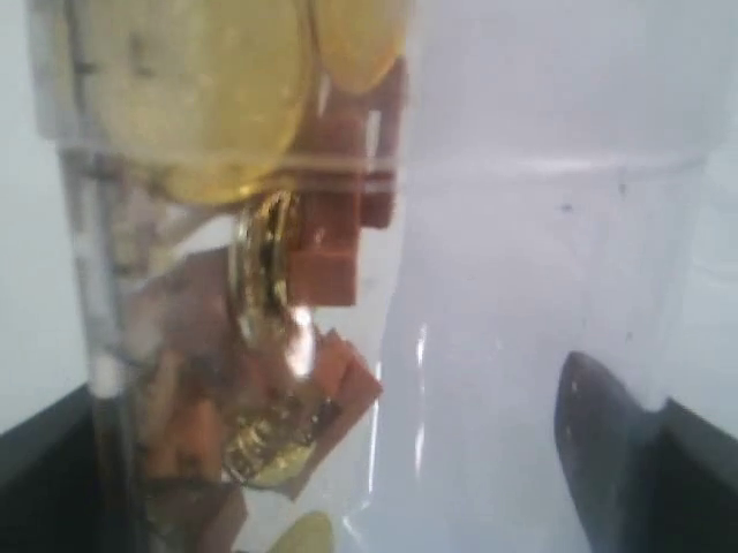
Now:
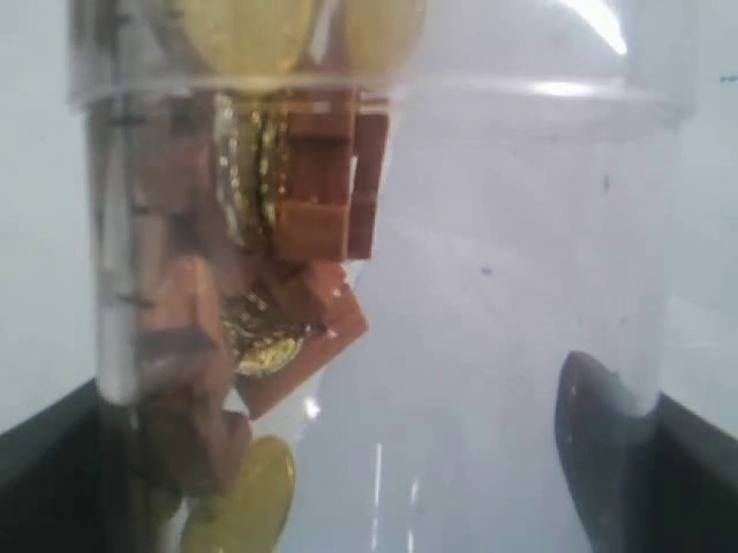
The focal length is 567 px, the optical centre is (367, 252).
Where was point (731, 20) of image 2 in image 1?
out of view
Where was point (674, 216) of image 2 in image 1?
out of view
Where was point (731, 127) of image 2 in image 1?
out of view
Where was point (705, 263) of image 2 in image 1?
out of view
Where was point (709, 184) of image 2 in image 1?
out of view
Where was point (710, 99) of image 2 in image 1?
out of view
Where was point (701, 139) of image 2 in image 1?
out of view
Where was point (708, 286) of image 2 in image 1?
out of view
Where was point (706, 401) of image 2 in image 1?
out of view
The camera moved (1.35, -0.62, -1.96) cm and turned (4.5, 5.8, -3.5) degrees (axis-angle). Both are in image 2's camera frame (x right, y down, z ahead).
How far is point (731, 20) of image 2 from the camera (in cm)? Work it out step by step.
In image 1: out of view, so can't triangulate
Estimated depth: about 45.1 cm
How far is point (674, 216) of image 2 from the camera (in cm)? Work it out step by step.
In image 1: out of view, so can't triangulate
Estimated depth: about 44.4 cm
